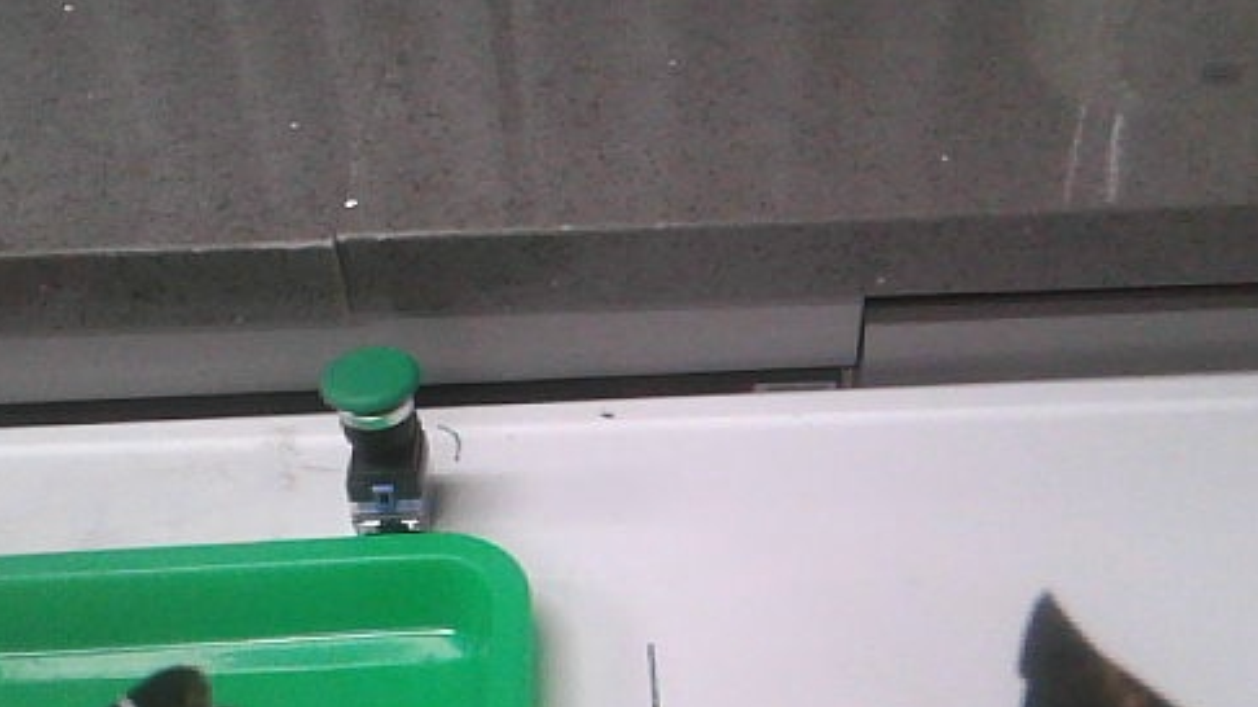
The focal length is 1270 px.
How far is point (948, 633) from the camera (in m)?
0.474
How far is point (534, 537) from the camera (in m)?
0.522
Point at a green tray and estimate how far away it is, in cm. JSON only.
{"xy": [374, 656], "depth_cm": 47.3}
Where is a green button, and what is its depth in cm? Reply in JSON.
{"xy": [374, 379], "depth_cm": 48.7}
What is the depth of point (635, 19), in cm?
71.0
